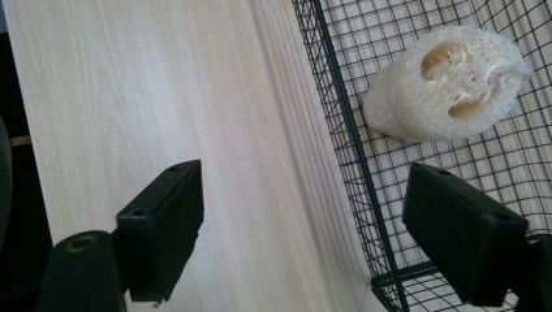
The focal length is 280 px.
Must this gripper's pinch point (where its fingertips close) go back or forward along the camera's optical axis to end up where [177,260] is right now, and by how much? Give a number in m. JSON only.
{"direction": "back", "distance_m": 0.034}

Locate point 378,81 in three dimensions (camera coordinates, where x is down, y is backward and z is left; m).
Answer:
(-0.054, -0.206, -0.075)

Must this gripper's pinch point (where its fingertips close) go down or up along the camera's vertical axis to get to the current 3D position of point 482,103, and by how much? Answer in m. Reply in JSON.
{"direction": "up", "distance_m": 0.035}

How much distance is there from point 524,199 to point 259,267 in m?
0.219

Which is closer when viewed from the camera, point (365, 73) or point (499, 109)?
point (499, 109)

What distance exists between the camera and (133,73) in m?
0.242

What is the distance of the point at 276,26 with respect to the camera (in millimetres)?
242

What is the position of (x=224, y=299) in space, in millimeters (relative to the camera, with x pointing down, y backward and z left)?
(115, -224, 40)

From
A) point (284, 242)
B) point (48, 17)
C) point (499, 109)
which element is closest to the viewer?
point (499, 109)

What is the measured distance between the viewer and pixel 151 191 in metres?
0.076

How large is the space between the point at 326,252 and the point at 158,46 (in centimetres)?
22.4

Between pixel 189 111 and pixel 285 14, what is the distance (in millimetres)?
117

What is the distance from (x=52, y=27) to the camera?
0.247m

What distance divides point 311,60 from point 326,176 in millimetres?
98

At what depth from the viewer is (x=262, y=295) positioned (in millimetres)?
224

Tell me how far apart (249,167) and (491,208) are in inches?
7.12

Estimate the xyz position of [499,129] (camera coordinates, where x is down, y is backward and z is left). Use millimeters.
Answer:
(-22, -231, -184)

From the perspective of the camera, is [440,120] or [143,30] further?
[143,30]

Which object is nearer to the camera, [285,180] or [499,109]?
[499,109]

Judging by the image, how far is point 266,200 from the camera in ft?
0.755

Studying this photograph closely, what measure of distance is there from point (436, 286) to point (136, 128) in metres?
0.274

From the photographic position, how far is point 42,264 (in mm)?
310

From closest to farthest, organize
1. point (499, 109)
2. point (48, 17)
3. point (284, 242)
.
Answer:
point (499, 109)
point (284, 242)
point (48, 17)

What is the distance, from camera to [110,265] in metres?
0.055

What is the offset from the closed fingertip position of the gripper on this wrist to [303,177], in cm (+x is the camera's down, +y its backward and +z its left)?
(1.1, -11.9, -1.4)

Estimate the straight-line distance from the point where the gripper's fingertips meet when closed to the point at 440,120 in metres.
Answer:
0.098

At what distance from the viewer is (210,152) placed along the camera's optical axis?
23.4 centimetres
